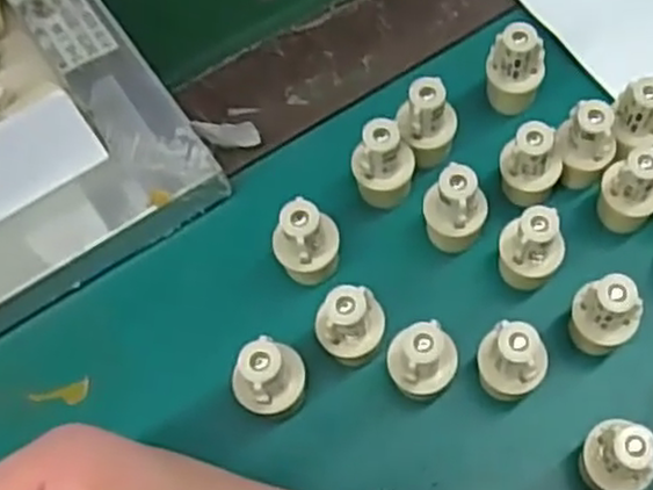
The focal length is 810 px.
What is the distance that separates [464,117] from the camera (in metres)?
0.341

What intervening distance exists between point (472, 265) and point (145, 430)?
0.436 ft

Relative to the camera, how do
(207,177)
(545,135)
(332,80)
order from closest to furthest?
(545,135) → (207,177) → (332,80)

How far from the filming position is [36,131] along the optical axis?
309 millimetres

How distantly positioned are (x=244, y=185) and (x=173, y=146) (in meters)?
0.032

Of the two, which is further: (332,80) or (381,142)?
(332,80)

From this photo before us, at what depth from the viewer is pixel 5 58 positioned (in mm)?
365

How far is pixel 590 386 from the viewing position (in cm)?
29.4

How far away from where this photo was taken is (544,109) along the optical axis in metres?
0.338

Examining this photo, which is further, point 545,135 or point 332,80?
point 332,80

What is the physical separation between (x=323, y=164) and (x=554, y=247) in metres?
0.103

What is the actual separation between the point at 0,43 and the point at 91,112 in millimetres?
66

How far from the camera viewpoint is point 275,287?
0.316m

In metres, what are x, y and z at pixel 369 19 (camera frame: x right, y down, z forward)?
(0.019, -0.102, 0.364)

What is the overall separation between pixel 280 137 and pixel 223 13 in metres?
0.081

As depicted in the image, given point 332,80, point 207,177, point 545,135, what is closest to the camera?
point 545,135

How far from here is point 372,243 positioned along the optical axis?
0.322 m

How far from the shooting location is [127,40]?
13.84 inches

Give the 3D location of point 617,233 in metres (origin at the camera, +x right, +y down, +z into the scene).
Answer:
(0.117, -0.004, 0.315)

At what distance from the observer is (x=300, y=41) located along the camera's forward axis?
36.5 cm

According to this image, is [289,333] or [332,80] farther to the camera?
[332,80]

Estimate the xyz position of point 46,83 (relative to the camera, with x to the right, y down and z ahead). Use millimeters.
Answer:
(-111, -65, 342)
